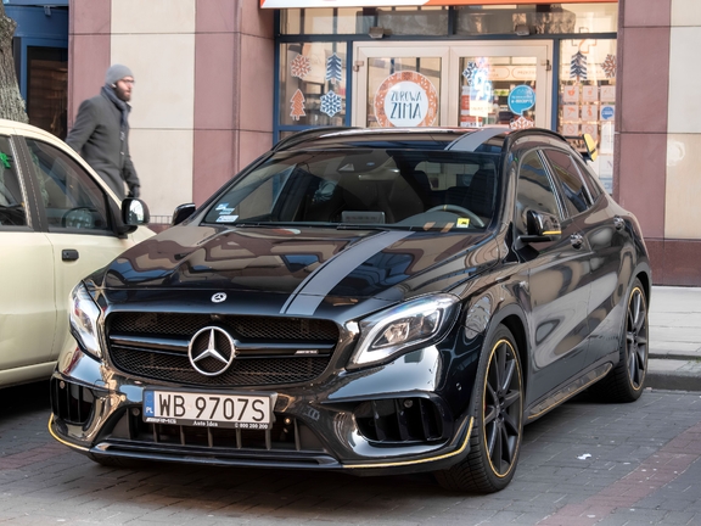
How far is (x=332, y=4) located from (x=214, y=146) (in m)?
2.32

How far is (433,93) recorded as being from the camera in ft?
53.8

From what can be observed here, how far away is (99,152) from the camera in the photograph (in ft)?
32.3

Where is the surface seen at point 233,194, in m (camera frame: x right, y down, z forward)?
(-0.62, -0.36, 6.77)

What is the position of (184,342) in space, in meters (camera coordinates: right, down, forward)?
(-0.66, 0.32, 5.12)

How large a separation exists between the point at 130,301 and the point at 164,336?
0.23m

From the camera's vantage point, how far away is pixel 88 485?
579 cm

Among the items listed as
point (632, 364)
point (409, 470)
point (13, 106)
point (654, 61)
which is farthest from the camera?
point (654, 61)

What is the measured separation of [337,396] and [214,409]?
0.49 m

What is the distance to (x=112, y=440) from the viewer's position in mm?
5248

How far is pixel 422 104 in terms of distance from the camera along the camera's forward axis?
1641cm

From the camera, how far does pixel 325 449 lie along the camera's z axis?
16.3 ft

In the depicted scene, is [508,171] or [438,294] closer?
[438,294]

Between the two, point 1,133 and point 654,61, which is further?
point 654,61

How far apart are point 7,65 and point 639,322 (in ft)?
19.1

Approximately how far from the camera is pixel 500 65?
1607 centimetres

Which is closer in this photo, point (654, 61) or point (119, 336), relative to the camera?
point (119, 336)

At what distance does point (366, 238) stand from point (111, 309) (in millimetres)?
1240

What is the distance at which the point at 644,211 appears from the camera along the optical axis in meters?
14.4

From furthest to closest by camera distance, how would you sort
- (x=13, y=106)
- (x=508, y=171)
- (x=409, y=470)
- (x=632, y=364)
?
(x=13, y=106), (x=632, y=364), (x=508, y=171), (x=409, y=470)

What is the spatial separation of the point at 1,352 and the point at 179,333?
197cm

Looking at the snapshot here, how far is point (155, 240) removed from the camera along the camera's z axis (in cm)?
615

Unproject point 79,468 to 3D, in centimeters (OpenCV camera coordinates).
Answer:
(-130, 98, 615)
